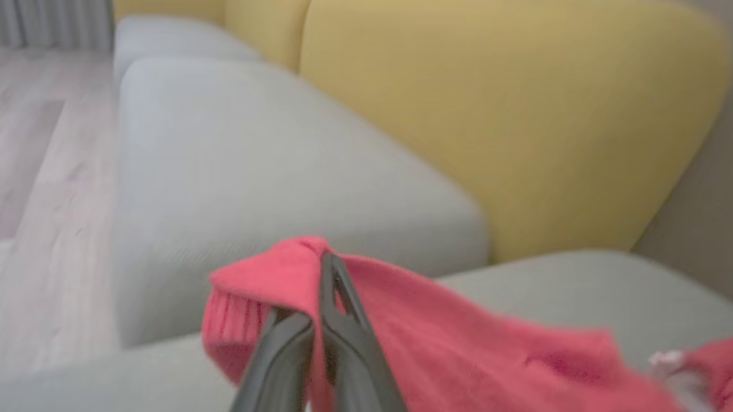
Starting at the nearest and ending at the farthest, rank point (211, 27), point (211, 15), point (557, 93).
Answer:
point (557, 93) → point (211, 27) → point (211, 15)

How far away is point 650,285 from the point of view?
495mm

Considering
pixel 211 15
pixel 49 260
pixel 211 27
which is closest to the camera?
pixel 49 260

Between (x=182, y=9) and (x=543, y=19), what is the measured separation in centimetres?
223.7

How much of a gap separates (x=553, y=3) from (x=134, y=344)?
2.551ft

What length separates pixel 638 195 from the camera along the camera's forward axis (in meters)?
0.672

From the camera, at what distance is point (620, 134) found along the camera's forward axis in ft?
1.898

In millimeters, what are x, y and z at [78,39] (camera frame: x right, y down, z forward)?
(-2067, -1214, 2570)

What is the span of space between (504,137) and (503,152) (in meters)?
0.023

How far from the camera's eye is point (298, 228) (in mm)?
479

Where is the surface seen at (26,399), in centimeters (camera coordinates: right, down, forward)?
(-20.9, 11.9, 19.9)

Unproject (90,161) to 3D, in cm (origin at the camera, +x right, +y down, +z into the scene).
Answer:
(-92.8, -15.5, 119.2)

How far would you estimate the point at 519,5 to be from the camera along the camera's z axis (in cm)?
69.1

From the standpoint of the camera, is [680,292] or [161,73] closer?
[680,292]

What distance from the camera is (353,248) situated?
506 mm

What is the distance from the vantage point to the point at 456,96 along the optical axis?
77.4 cm

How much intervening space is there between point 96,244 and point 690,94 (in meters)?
1.161

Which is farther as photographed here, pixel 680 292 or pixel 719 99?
pixel 719 99

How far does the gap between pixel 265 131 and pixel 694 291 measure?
0.651 m

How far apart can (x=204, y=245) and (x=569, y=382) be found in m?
0.365

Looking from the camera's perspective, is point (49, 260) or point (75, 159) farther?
point (75, 159)

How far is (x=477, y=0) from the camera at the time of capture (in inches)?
30.04

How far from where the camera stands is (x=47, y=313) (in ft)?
2.125
